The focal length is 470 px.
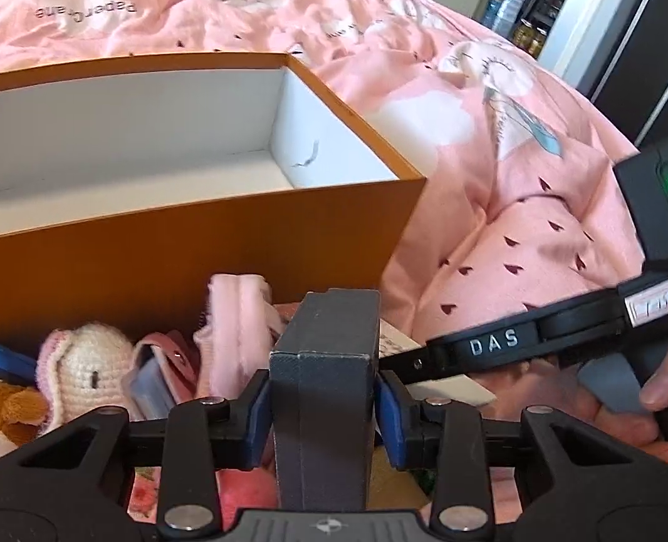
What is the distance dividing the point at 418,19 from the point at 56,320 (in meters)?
1.119

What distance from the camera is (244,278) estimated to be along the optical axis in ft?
0.712

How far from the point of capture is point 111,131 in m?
0.373

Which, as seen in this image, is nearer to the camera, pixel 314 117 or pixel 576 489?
pixel 576 489

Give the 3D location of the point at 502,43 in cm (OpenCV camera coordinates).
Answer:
(43.4, -58.4, 104.3)

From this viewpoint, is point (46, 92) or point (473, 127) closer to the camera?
point (46, 92)

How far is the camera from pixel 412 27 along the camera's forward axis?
2.974 ft

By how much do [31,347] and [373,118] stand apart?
0.354m

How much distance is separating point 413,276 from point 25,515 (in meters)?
0.352

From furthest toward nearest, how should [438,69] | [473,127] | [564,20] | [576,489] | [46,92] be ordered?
[564,20] > [438,69] > [473,127] > [46,92] > [576,489]

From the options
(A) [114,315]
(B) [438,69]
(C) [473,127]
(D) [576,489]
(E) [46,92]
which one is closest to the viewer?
(D) [576,489]

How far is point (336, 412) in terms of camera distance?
0.406 feet

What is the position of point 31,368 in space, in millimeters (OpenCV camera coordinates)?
(-153, 50, 197)

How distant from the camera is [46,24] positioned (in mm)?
532

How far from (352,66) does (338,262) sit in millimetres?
388

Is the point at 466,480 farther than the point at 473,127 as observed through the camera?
No

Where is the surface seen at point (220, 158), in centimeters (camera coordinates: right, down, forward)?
(-11.4, -11.4, 45.2)

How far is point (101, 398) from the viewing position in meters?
0.200

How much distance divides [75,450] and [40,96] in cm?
34.8

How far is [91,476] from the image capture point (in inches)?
2.56

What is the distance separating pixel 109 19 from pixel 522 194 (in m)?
0.647

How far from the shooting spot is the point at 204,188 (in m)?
0.417

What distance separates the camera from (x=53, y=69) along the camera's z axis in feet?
0.984
